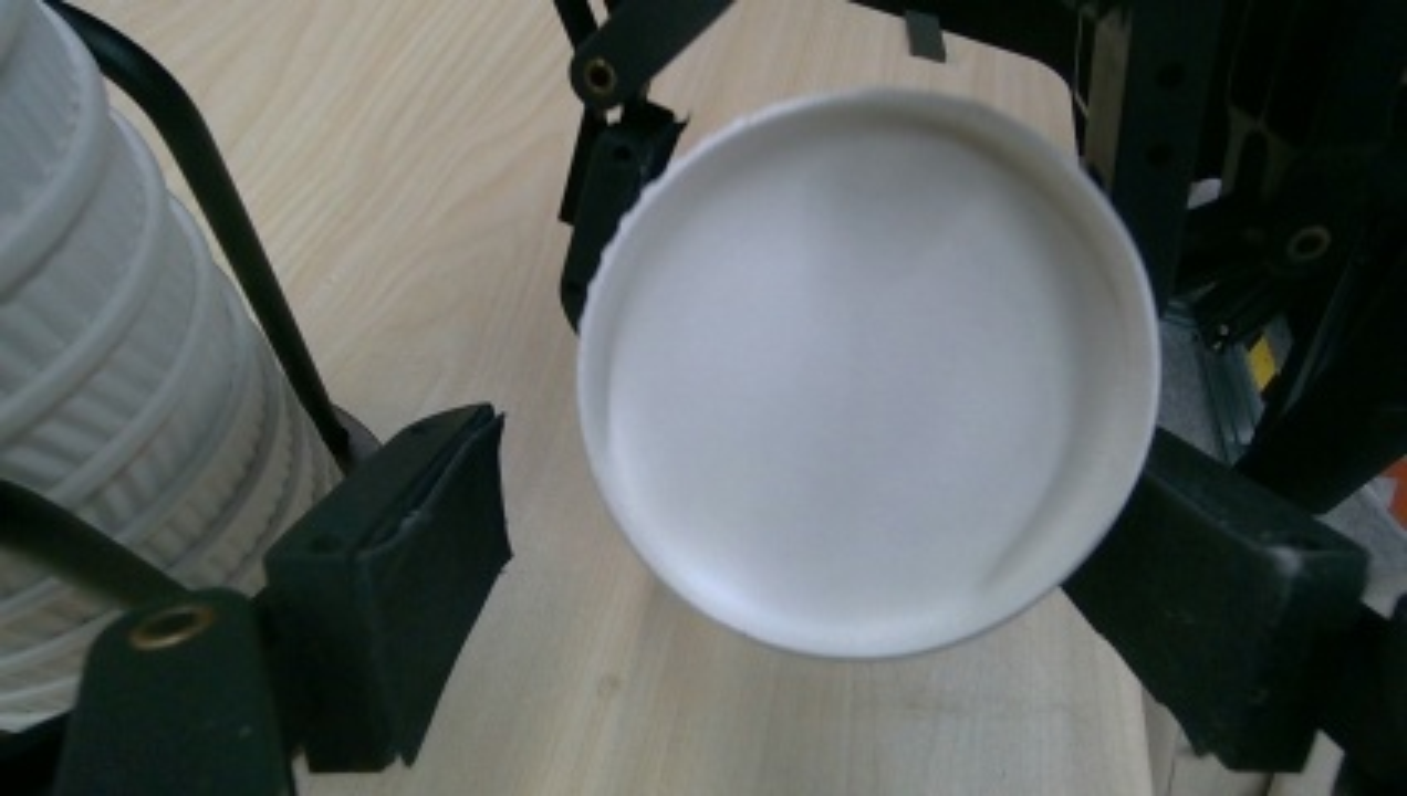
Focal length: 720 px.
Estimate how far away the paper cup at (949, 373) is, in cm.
6.9
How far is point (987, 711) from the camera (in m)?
0.197
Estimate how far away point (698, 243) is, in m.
0.071
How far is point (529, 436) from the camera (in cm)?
22.0
